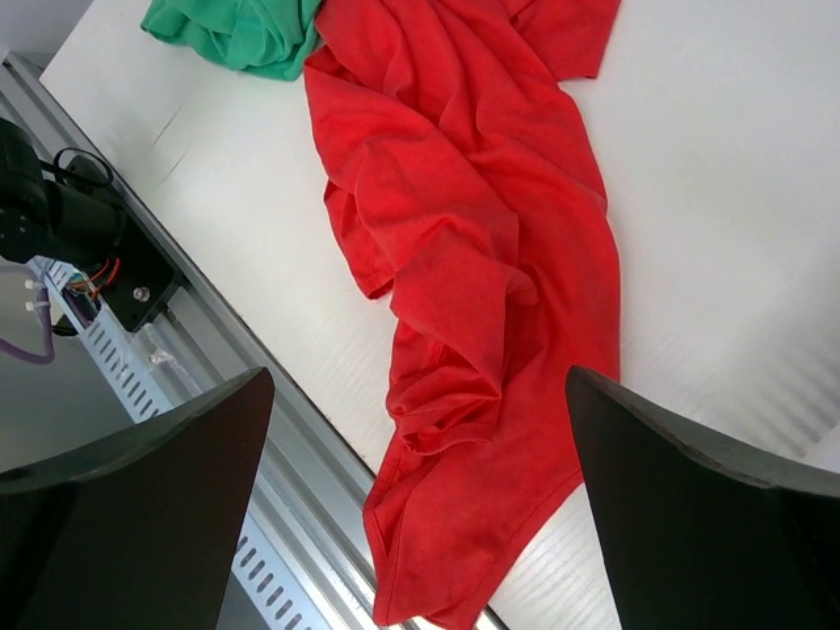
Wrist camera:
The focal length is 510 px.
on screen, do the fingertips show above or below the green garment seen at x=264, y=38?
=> In the camera image, the fingertips are below the green garment seen at x=264, y=38.
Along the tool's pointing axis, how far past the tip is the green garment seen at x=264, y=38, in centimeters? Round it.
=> Approximately 35 cm.
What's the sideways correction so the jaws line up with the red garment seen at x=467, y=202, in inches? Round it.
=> Close to 1 in right.
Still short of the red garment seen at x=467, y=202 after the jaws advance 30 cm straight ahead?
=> no
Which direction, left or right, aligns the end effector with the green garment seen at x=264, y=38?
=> The answer is left.
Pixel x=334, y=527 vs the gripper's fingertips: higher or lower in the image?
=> In the image, pixel x=334, y=527 appears lower than the gripper's fingertips.
